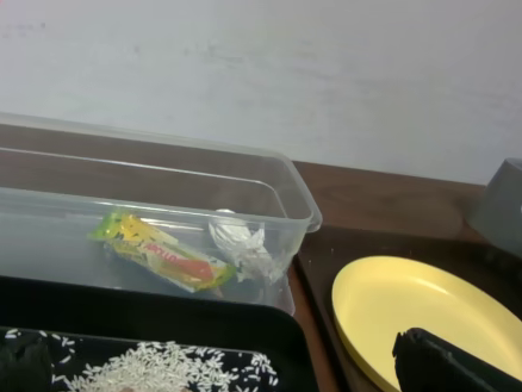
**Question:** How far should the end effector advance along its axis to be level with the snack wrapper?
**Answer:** Approximately 163 mm.

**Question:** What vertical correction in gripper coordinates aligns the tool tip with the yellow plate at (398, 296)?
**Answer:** 166 mm down.

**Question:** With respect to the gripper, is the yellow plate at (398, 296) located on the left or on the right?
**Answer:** right

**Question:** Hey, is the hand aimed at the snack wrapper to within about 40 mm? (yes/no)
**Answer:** No

